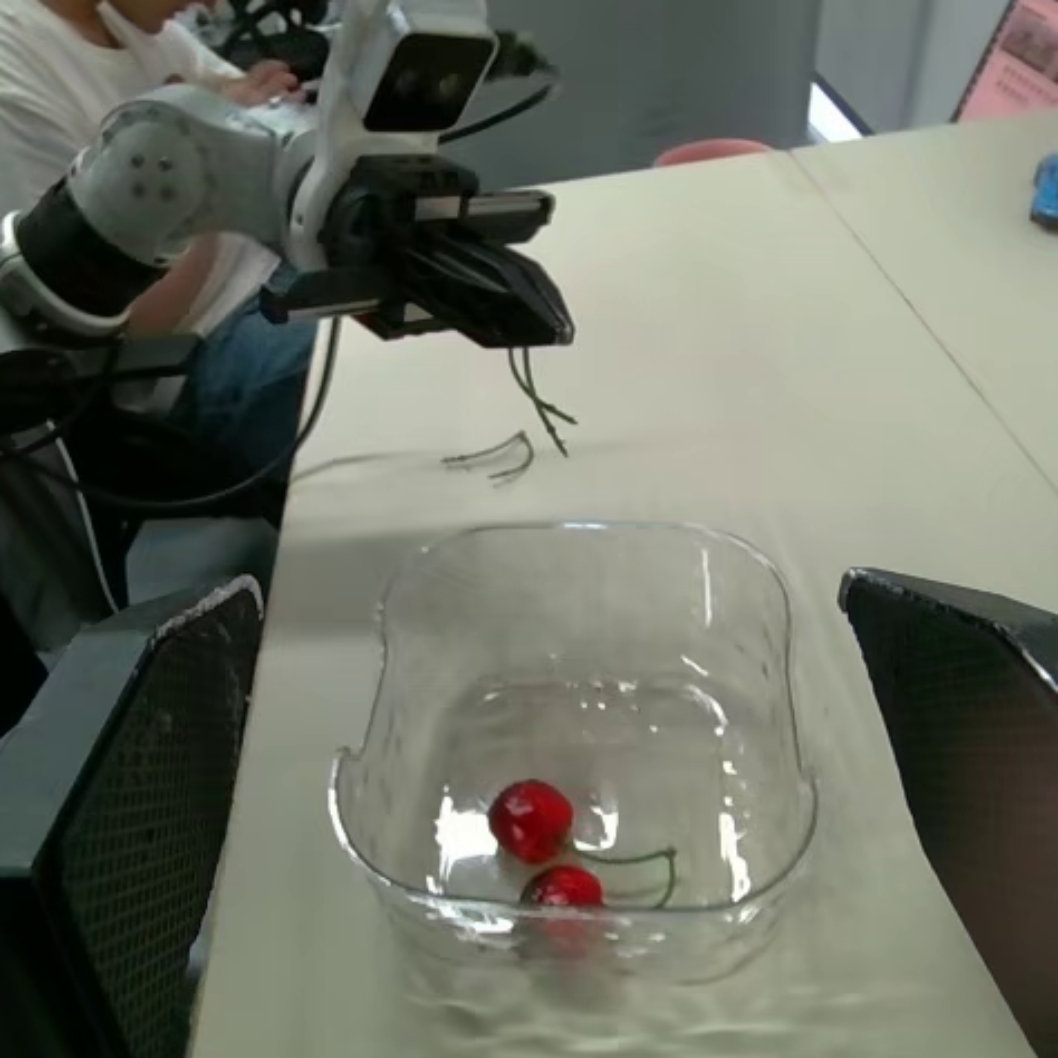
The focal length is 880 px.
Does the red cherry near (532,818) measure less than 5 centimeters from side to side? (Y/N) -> Y
